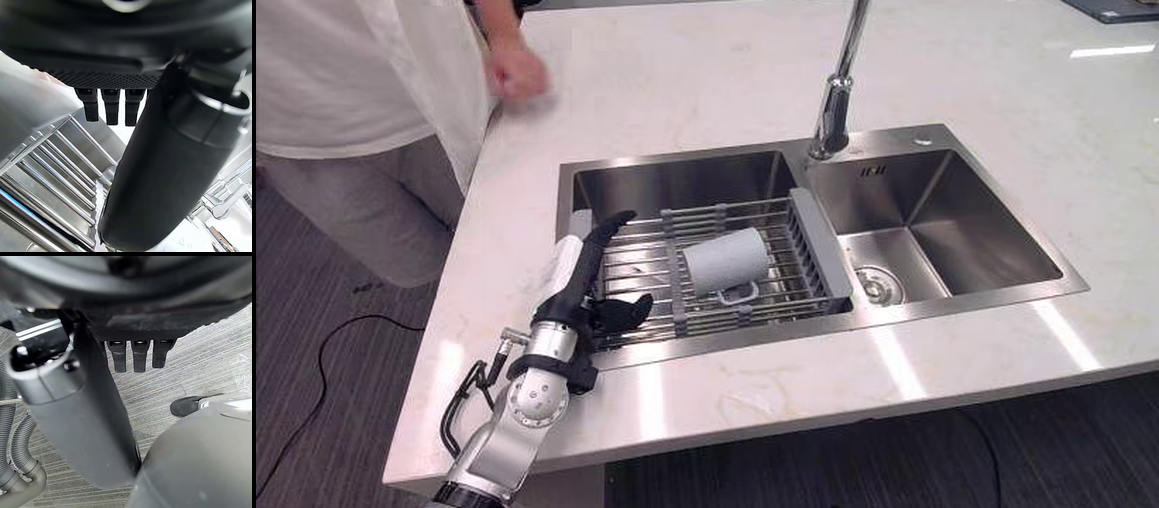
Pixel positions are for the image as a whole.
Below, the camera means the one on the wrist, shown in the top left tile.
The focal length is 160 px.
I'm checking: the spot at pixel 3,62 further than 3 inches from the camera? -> Yes.
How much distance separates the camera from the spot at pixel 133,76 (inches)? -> 2.6 inches.
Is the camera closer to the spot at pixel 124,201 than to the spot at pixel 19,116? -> Yes.
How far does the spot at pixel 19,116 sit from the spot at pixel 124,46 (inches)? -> 3.6 inches.
